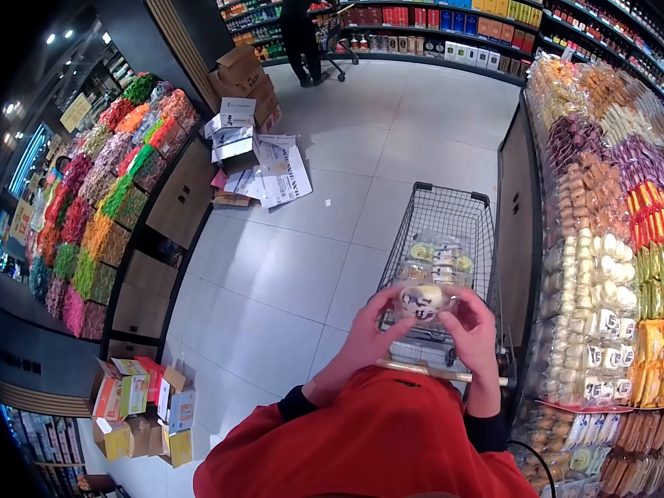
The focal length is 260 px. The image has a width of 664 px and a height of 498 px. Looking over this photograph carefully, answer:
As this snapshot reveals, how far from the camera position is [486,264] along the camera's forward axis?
96.0cm

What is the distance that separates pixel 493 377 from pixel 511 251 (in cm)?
119.2

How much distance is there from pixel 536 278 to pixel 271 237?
1808mm

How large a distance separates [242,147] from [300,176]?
0.614 meters

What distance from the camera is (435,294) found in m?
0.343

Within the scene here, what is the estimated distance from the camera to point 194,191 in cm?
208.4

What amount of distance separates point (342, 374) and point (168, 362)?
2230mm

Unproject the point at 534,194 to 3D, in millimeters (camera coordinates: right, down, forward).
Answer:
(1005, -292, 971)

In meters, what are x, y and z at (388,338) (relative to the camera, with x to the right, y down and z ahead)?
(0.080, 0.131, 0.353)

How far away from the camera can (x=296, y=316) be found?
173.4 cm

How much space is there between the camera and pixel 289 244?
1.962 metres

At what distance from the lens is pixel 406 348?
1.473 metres

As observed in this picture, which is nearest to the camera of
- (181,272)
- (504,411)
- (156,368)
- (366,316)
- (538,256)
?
(366,316)

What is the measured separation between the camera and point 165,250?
2.105m

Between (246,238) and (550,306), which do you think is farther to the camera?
(246,238)

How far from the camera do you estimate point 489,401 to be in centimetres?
30.6

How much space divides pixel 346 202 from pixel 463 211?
1028 mm

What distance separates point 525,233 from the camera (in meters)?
1.019

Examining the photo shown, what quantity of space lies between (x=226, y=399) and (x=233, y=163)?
194.8cm

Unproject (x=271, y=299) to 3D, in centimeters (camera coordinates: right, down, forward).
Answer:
(-44.8, 36.4, 182.8)

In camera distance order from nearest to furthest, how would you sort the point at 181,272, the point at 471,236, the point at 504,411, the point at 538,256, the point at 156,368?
the point at 504,411 < the point at 538,256 < the point at 471,236 < the point at 156,368 < the point at 181,272

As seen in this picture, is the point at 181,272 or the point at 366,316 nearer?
the point at 366,316

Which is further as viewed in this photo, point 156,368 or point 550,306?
point 156,368
